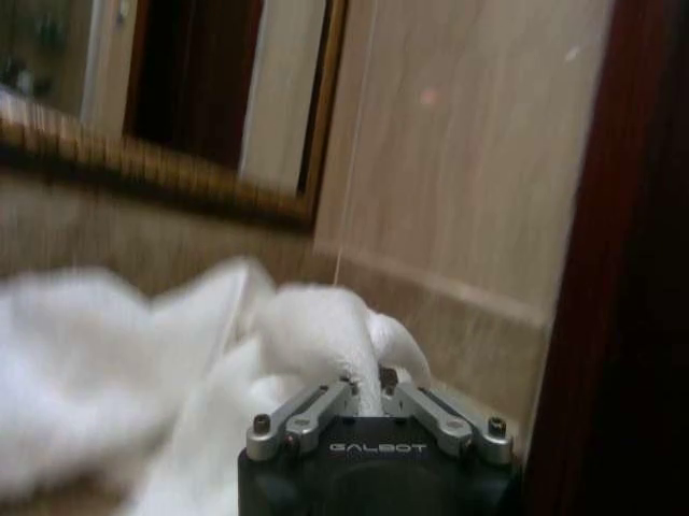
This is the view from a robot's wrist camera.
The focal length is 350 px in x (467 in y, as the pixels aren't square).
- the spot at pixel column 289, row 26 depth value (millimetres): 791
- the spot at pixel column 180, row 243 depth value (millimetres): 419
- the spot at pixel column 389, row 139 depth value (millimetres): 609
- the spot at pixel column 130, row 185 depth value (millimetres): 371
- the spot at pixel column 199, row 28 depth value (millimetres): 1188
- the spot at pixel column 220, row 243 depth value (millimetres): 457
